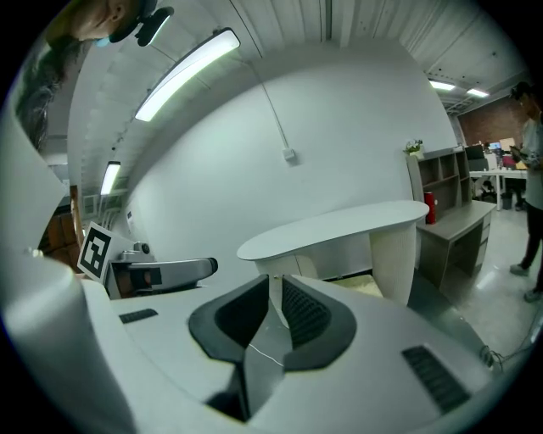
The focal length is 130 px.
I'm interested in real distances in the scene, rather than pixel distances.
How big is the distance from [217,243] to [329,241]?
1.329m

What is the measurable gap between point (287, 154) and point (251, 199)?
0.525 m

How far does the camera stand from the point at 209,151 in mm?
1260

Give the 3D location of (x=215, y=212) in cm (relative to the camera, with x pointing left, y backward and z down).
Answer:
(65.2, -137.9, -1.9)

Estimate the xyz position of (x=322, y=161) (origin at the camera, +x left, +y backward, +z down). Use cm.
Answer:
(-40.3, -96.7, -43.0)

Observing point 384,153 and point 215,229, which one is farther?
point 215,229

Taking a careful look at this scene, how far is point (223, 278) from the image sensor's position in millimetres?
1554

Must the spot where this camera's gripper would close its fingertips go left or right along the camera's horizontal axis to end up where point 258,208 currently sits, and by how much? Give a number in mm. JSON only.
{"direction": "left", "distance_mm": 137}

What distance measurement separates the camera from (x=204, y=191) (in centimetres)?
138.3

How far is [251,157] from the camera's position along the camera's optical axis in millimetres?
1135

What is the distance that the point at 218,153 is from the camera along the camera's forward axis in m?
1.229

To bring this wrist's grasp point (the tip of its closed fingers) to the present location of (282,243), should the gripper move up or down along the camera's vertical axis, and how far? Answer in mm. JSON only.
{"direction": "down", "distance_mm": 108}

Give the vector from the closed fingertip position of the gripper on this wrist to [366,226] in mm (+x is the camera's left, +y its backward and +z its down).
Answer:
(-430, -404, 5)

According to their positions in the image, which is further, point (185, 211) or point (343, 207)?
point (185, 211)

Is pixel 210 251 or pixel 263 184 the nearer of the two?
pixel 263 184

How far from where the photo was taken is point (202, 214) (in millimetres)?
1453

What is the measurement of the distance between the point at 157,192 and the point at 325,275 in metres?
2.768

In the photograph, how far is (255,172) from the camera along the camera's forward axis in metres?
1.152

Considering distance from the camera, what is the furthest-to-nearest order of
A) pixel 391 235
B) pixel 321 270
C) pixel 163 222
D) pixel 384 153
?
pixel 163 222 > pixel 321 270 > pixel 384 153 > pixel 391 235

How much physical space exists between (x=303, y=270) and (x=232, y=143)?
1.290 meters

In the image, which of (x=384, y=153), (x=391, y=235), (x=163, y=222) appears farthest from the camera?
(x=163, y=222)

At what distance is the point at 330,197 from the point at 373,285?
2.299 feet

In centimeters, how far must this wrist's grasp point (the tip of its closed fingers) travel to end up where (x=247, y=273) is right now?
147.8

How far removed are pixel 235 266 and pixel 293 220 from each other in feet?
3.016

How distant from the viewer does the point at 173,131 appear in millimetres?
1387

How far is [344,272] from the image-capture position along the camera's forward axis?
1186 mm

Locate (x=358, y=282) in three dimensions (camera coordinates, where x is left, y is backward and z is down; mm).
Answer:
(-467, -580, 379)
